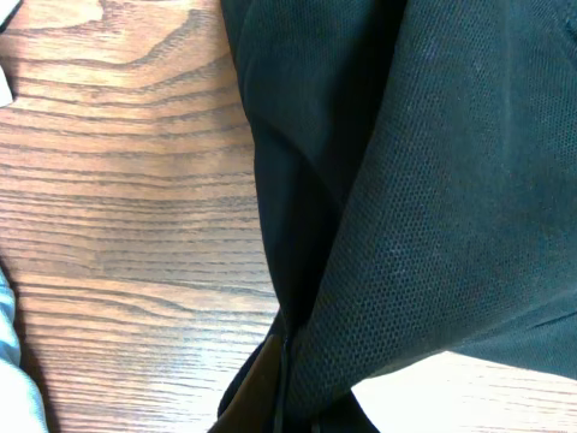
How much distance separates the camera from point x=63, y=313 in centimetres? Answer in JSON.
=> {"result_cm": 19.2}
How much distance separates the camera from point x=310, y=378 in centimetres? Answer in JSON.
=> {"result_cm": 7.0}
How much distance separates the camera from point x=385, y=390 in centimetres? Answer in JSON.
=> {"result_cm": 20.4}
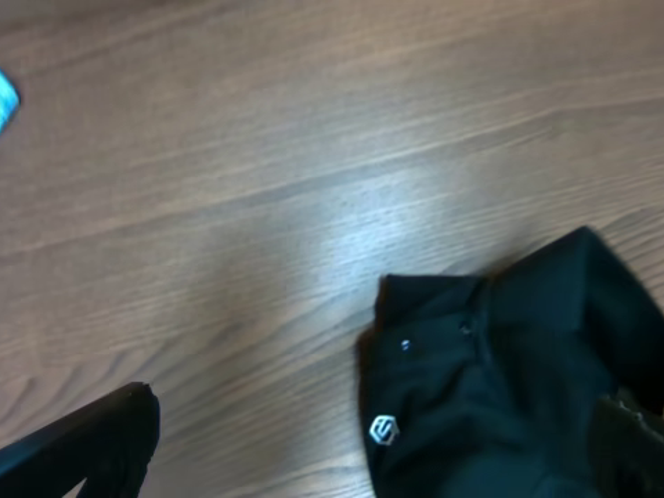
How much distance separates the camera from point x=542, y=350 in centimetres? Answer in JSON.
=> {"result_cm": 30.6}
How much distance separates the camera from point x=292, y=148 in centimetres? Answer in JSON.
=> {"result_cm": 35.8}
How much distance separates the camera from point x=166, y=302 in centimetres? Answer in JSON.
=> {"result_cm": 34.6}
